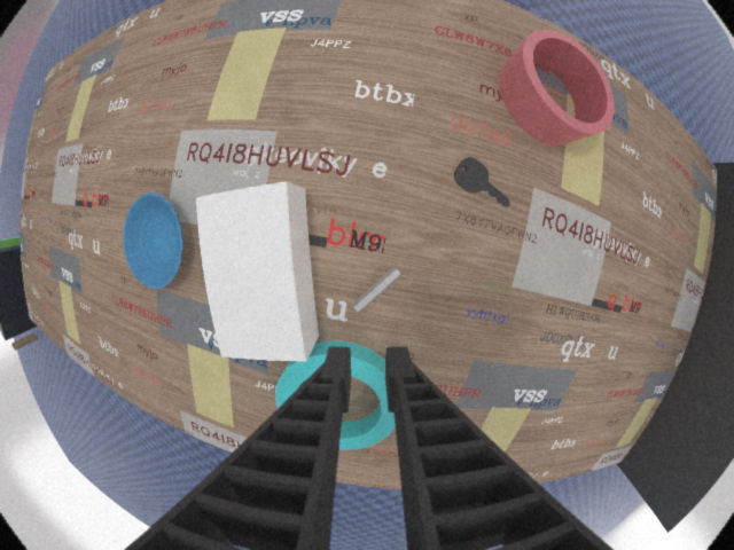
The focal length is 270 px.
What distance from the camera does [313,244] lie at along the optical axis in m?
0.207

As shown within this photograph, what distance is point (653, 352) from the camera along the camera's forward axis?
0.216 metres

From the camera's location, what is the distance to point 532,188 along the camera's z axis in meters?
0.189

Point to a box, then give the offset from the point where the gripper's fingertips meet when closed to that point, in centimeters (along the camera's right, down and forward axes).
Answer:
(258,272), offset (-7.1, -3.7, 6.5)

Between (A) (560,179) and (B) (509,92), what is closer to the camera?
(B) (509,92)

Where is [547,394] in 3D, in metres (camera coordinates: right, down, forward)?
(0.196, 0.130, 0.229)

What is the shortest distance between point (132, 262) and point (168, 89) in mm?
182

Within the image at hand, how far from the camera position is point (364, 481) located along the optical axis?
0.264 m

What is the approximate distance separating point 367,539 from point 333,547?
1.142 feet

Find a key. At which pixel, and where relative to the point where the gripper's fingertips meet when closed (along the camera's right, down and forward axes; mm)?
(477, 179), offset (84, -108, 86)

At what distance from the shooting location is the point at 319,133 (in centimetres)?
18.9

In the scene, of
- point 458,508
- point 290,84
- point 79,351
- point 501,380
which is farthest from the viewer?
point 79,351

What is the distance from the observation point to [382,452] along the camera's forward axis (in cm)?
25.0

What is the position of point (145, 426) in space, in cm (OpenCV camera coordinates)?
(-138.0, 94.5, 109.9)

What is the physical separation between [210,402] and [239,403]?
1.64 inches

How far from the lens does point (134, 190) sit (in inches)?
7.98

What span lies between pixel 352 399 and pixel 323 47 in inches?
12.46

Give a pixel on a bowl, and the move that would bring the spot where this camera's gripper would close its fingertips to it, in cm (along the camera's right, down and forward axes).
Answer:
(153,241), offset (-21.1, -6.8, 10.7)

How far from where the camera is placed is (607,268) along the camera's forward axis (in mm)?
199

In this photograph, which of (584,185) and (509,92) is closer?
(509,92)
